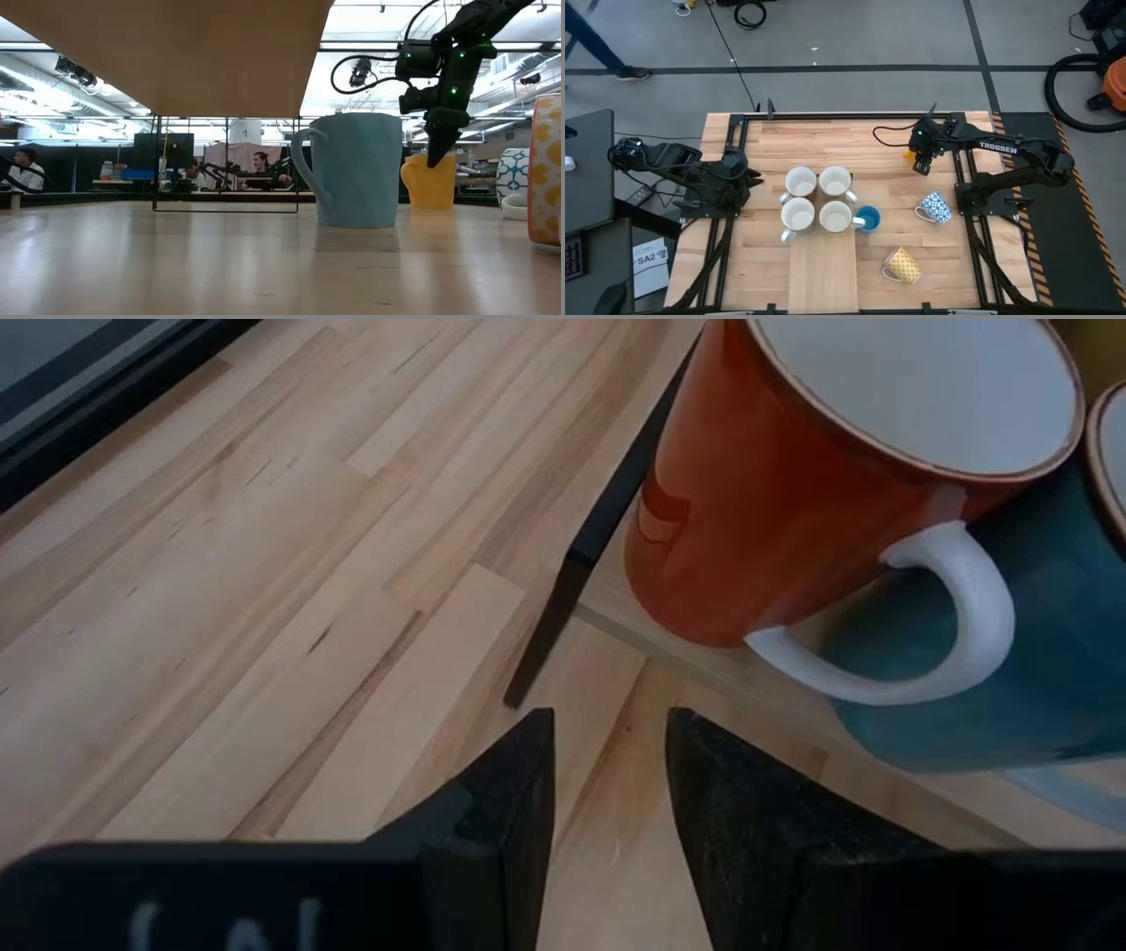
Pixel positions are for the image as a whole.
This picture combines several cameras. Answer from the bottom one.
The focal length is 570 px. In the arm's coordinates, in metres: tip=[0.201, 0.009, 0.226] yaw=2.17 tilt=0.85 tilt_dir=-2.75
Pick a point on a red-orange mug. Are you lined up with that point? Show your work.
Red-orange mug: at (812, 486)
Going straight down, the gripper lands at: (494, 867)
Offset right in the picture ≈ 0.044 m
Offset up in the picture ≈ 0.057 m
Picture right, in the arm's axes = (cos(yaw), sin(yaw)) = (cos(2.17), sin(2.17)) = (-0.564, 0.826)
Picture up, in the arm's axes = (-sin(yaw), cos(yaw)) = (-0.826, -0.564)
Move = offset right · picture right + offset up · picture up = 0.044 · (-0.564, 0.826) + 0.057 · (-0.826, -0.564) = (-0.072, 0.004) m
Target = tip + move = (0.201, 0.009) + (-0.072, 0.004) = (0.129, 0.013) m
Length of the move = √((-0.072)² + 0.004²) = 0.072 m
Lined up (within 0.02 m)? 0.072 ≥ 0.02, so no
